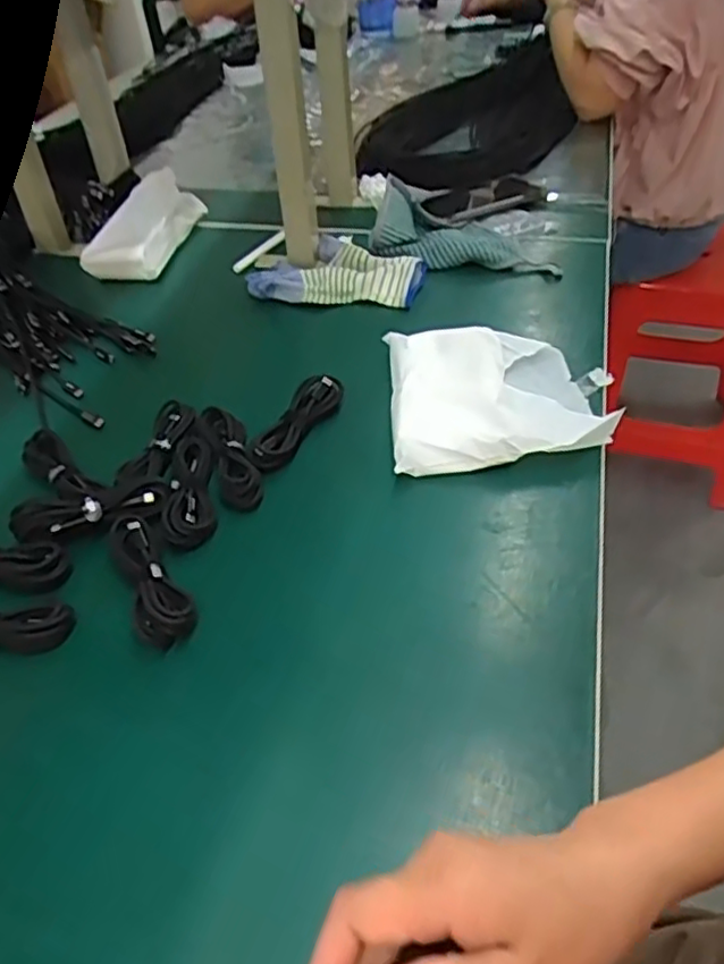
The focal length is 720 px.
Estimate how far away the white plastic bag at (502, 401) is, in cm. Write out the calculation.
Endpoints: (391, 432), (623, 411)
True size ≈ 19.6 cm
Size in pixels = √((623 - 391)² + (432 - 411)²) = 233 px
Distance from the camera = focal length × true size / size in pixels = 720 × 19.6 / 233 = 60.6 cm
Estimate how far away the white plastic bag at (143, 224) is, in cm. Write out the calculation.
Endpoints: (171, 169), (86, 273)
True size ≈ 15.8 cm
Size in pixels = √((171 - 86)² + (273 - 169)²) = 134 px
Distance from the camera = focal length × true size / size in pixels = 720 × 15.8 / 134 = 84.9 cm
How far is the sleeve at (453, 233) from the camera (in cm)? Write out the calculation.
Endpoints: (368, 241), (561, 269)
True size ≈ 21.7 cm
Size in pixels = √((561 - 368)² + (269 - 241)²) = 195 px
Distance from the camera = focal length × true size / size in pixels = 720 × 21.7 / 195 = 80.1 cm
